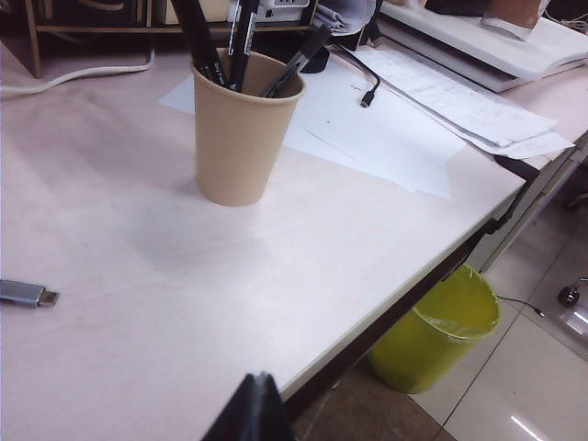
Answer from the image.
How much farther from the viewer is the spot at pixel <537, 317> than the spot at pixel <179, 132>?
96.3 centimeters
How much farther from the viewer is the spot at pixel <32, 30> than the spot at pixel <116, 411>?
16.1 centimeters
How much farther from the viewer is the spot at pixel <446, 378> than the spot at pixel <452, 74>?
34.4 centimeters
Under 20 centimeters from the camera, the spot at pixel <175, 118>? Return a boolean.
false
